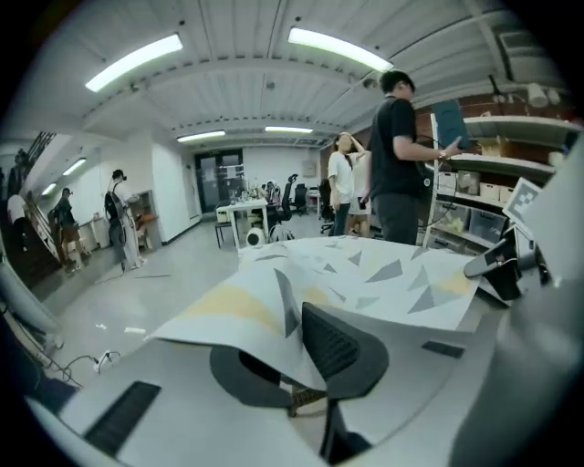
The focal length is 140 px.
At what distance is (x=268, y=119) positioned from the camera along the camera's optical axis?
2976 millimetres

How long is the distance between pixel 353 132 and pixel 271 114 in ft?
7.160

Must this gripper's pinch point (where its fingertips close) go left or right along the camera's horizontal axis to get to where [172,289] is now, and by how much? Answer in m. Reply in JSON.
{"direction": "left", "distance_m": 1.436}

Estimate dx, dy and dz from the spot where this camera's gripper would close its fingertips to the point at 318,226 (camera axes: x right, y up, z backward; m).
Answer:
(0.580, 0.215, -2.955)

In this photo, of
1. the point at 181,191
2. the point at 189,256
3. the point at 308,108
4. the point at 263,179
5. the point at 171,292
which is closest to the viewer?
the point at 171,292

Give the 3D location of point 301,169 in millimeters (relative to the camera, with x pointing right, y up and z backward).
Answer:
(348, 2294, -4628)

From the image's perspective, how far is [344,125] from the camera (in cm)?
322.0

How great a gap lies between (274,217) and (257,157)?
10.330ft

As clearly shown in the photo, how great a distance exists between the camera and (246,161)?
14.115 feet

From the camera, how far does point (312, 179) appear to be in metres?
4.742

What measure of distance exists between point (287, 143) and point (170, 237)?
4.510 meters

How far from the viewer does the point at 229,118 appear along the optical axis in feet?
8.719

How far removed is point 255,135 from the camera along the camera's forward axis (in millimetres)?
3632

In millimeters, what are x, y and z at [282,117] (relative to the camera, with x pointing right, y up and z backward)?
(-246, 3089, -3016)

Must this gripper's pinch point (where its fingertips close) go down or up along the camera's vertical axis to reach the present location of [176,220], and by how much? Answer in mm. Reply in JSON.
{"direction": "up", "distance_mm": 395}

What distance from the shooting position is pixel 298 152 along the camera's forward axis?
450.6 centimetres

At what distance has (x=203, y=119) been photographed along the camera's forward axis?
7.869 ft

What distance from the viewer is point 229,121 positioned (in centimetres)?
271.6

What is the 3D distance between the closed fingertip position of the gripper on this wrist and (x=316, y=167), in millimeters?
5343

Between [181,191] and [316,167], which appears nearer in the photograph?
[181,191]

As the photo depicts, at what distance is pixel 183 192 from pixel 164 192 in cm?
90.6

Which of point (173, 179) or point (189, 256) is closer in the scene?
point (189, 256)

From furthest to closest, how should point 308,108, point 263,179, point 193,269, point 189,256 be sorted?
point 263,179 → point 308,108 → point 189,256 → point 193,269

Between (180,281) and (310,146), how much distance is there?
5236 mm

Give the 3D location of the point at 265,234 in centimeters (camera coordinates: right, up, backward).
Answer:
(-37.2, -1.5, -197.6)

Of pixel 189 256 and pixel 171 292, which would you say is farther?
pixel 189 256

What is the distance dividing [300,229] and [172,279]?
2.411 meters
